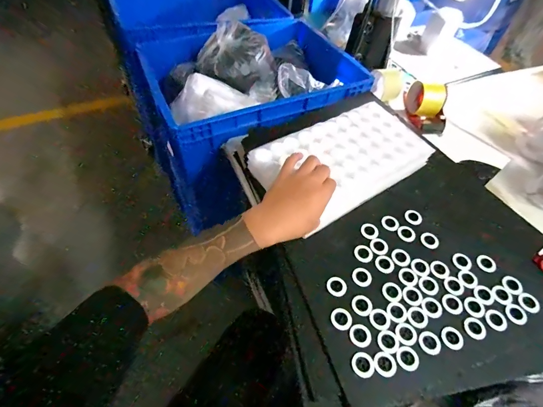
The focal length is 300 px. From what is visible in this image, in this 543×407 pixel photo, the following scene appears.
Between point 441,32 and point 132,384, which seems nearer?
point 132,384

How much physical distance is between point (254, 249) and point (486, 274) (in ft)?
1.238

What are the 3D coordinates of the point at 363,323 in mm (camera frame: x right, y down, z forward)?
(128, 167, 415)

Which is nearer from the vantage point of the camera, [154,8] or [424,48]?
[424,48]

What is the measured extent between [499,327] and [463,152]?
438mm

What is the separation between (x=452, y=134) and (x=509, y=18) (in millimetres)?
2071

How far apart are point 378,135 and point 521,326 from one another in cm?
36.9

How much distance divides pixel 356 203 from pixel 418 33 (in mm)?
975

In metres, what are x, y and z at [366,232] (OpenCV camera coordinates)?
(0.160, 0.048, 0.498)

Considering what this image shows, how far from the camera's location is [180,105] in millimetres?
716

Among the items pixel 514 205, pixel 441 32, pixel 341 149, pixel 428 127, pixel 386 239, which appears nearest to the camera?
pixel 386 239

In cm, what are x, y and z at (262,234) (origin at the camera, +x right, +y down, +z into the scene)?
(-1.1, 4.0, 37.5)

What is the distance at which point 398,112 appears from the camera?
0.798 metres

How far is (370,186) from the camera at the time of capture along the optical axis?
512 mm

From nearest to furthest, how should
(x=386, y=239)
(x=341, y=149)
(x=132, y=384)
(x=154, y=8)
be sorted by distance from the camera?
(x=132, y=384) < (x=386, y=239) < (x=341, y=149) < (x=154, y=8)

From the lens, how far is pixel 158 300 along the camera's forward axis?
1.286 feet

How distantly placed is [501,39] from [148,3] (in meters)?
2.352

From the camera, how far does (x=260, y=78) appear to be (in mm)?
787

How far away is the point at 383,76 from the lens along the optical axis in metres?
0.781

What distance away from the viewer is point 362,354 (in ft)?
1.289

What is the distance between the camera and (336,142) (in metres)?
0.553

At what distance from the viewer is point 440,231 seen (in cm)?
51.4
